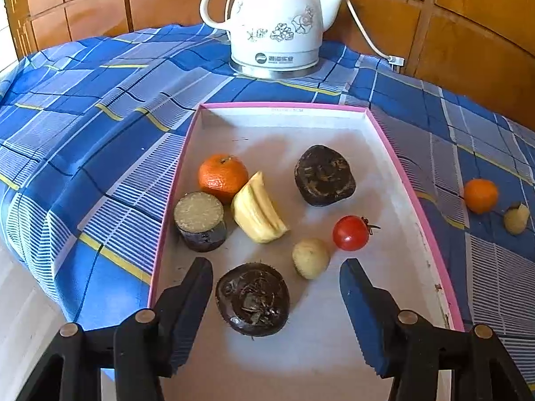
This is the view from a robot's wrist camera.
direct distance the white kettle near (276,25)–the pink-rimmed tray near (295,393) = 404 millimetres
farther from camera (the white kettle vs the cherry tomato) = The white kettle
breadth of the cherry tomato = 26 millimetres
